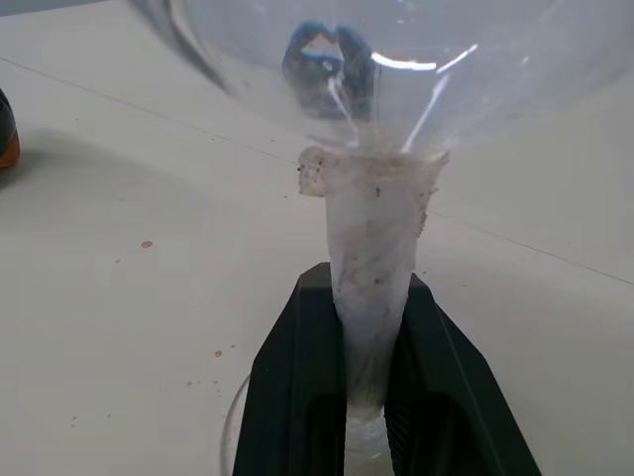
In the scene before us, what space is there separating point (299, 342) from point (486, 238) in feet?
0.48

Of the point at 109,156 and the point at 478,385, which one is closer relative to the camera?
the point at 478,385

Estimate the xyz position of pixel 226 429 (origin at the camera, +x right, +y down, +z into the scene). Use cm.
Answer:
(-2.6, 5.5, 11.2)

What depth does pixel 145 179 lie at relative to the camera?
0.706 feet

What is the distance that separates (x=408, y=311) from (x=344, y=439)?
0.94 inches

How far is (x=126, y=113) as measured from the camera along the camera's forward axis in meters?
0.28

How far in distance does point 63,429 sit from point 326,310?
0.10 metres

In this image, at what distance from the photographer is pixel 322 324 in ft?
0.22

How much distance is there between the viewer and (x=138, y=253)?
0.555ft

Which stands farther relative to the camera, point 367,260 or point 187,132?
point 187,132

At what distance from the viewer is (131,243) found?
0.573ft

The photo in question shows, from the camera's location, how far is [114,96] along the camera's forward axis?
1.014 feet

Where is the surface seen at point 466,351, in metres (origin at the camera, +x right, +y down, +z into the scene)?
(0.024, 0.018, 0.064)

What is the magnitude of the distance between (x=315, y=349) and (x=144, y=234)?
0.469 ft

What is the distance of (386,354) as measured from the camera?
68 millimetres

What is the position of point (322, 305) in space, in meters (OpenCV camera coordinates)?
(0.001, 0.012, 0.070)

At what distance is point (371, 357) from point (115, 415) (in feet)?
0.29

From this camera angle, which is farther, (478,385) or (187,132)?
(187,132)

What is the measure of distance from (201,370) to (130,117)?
0.22 metres

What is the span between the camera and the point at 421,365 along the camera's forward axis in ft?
0.20

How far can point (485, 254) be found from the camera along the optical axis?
17.3 cm
